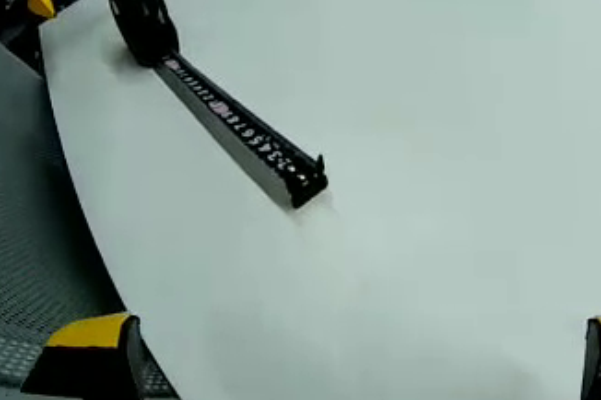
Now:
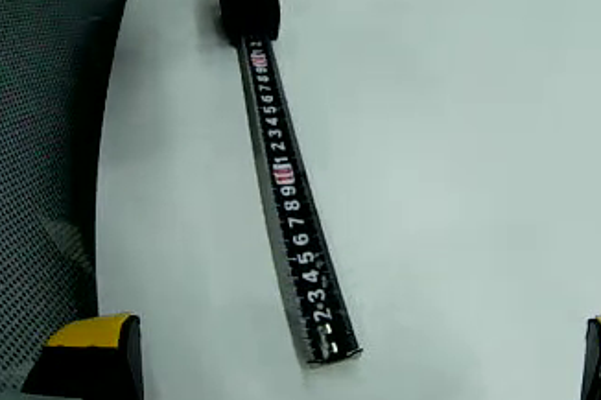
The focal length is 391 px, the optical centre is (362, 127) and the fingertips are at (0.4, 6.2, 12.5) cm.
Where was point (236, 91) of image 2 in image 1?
[167, 95]
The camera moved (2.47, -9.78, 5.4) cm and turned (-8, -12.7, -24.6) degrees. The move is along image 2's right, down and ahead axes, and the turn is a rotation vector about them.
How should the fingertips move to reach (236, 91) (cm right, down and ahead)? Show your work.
Same point in image 1: (167, 95)
Lens distortion: too large to triangulate
Depth by eye ≈ 25.9 cm
Right of the camera ≈ -8.7 cm
Down from the camera ≈ -2.5 cm
Offset = (right, down, depth) - fingertips = (-8.7, -2.5, 25.9) - (0.4, 6.2, 12.5) = (-9.1, -8.7, 13.4) cm
Is that point where the fingertips would close? no
